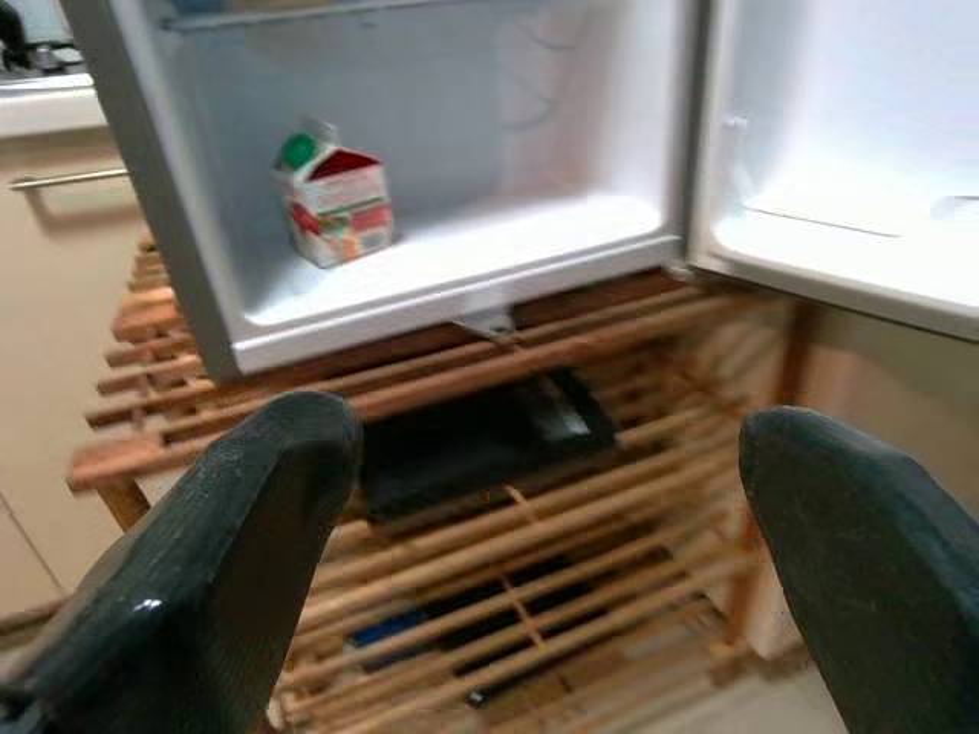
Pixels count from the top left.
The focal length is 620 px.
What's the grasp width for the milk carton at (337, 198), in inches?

My estimate is 3.2 inches.

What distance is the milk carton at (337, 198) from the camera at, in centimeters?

Its depth is about 48.1 centimeters.

